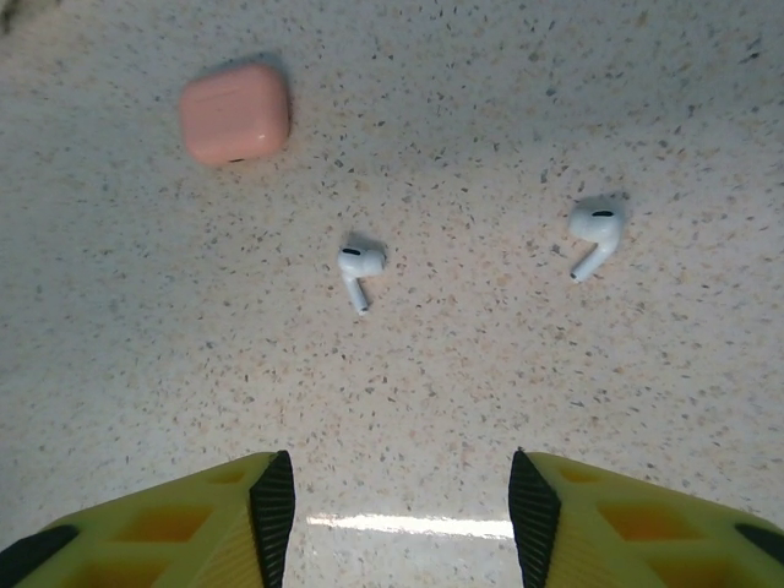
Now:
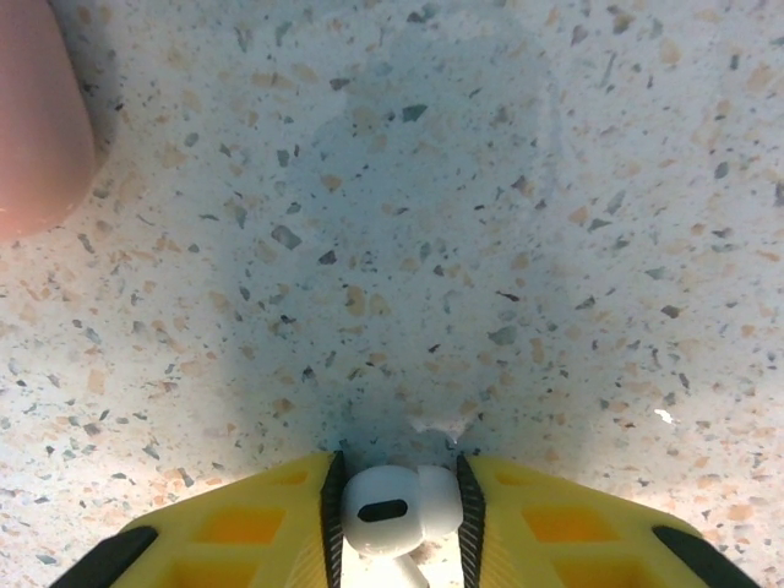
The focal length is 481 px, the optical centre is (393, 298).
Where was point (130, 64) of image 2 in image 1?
[302, 110]
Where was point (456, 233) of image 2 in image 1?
[392, 161]
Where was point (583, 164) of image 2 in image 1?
[432, 138]
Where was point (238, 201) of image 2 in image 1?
[326, 151]
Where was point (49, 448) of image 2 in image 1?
[242, 248]
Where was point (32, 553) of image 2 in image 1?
[222, 299]
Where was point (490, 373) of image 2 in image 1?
[402, 214]
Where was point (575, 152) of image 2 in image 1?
[429, 134]
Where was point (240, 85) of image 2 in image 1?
[332, 116]
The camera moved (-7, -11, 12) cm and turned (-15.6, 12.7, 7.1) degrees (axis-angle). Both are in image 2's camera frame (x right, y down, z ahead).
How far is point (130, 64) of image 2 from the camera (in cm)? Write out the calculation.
Same point in image 1: (302, 110)
Lens distortion: small
Corrected for the turn = (302, 110) rotated by (15.6, -12.7, -7.1) degrees = (118, -65)
Shift in y = -65 - 64 = -129 px
Pixels from centre = -65 - 298 = -363 px
Depth = (focal length × move down - pixels from centre × move ahead) / shift = (481 × (-11) - (-363) × 12) / (-129) = (-5291 - (-4356)) / (-129) = -935 / (-129) = 7.2 cm
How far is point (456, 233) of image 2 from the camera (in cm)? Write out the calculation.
Same point in image 1: (392, 161)
Lens distortion: small
Corrected for the turn = (392, 161) rotated by (15.6, -12.7, -7.1) degrees = (247, 4)
Shift in y = 4 - 233 = -229 px
Pixels from centre = 4 - 298 = -294 px
Depth = (focal length × move down - pixels from centre × move ahead) / shift = (481 × (-11) - (-294) × 12) / (-229) = (-5291 - (-3528)) / (-229) = -1763 / (-229) = 7.7 cm
